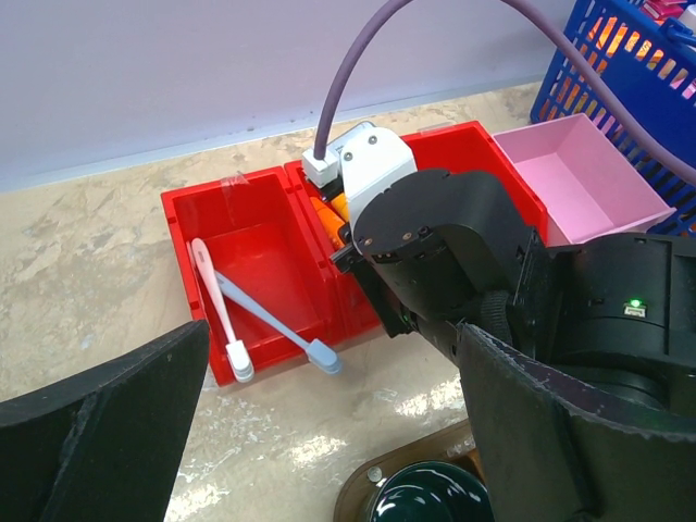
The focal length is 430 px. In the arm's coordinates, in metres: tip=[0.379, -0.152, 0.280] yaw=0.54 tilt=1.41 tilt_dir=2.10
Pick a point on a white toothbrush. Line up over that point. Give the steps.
White toothbrush: pixel (243, 369)
Going straight down, the gripper lands at: (314, 454)
Gap right in the image ≈ -0.059 m
Gap up in the image ≈ 0.051 m
Image right, in the arm's axes = (cos(yaw), sin(yaw)) = (cos(0.54), sin(0.54)) = (0.858, 0.514)
Image up, in the arm's axes = (-sin(yaw), cos(yaw)) = (-0.514, 0.858)
Move = gap right × image right + gap up × image up = -0.059 × (0.858, 0.514) + 0.051 × (-0.514, 0.858) = (-0.077, 0.013) m
Goal = tip + move = (0.379, -0.152) + (-0.077, 0.013) = (0.302, -0.139) m
Length of the move = √((-0.077)² + 0.013²) = 0.078 m
Already lined up (within 0.02 m)? 0.078 ≥ 0.02, so no
